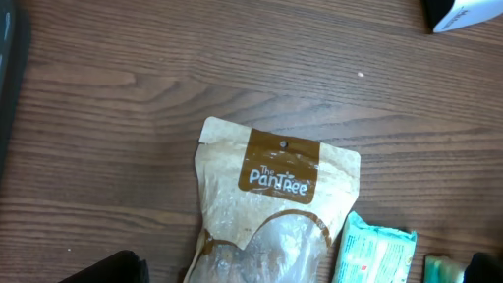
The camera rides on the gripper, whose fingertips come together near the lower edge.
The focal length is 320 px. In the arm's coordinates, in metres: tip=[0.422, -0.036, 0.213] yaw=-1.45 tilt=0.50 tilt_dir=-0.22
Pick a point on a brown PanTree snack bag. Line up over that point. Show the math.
Brown PanTree snack bag: pixel (280, 181)
Going straight down, the gripper lands at: (255, 198)
Gap right in the picture ≈ 0.023 m
Gap up in the picture ≈ 0.015 m
Picture right, in the arm's axes = (cos(yaw), sin(yaw)) = (cos(-1.45), sin(-1.45)) = (0.121, -0.993)
Picture up, in the arm's axes = (-sin(yaw), cos(yaw)) = (0.993, 0.121)
Move = gap right * picture right + gap up * picture up = 0.023 * (0.121, -0.993) + 0.015 * (0.993, 0.121) = (0.018, -0.021) m
Goal = tip + move = (0.422, -0.036) + (0.018, -0.021) = (0.440, -0.057) m
Length of the move = sqrt(0.018^2 + (-0.021)^2) = 0.028 m
Lined up to begin with (within 0.02 m)? 0.028 >= 0.02, so no
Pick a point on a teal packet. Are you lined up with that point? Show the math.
Teal packet: pixel (376, 252)
Going straight down, the gripper lands at: (255, 198)
Gap right in the picture ≈ 0.117 m
Gap up in the picture ≈ -0.052 m
Picture right, in the arm's axes = (cos(yaw), sin(yaw)) = (cos(-1.45), sin(-1.45)) = (0.121, -0.993)
Picture up, in the arm's axes = (-sin(yaw), cos(yaw)) = (0.993, 0.121)
Move = gap right * picture right + gap up * picture up = 0.117 * (0.121, -0.993) + (-0.052) * (0.993, 0.121) = (-0.037, -0.122) m
Goal = tip + move = (0.422, -0.036) + (-0.037, -0.122) = (0.385, -0.158) m
Length of the move = sqrt((-0.037)^2 + (-0.122)^2) = 0.127 m
Lined up (within 0.02 m)? 0.127 >= 0.02, so no
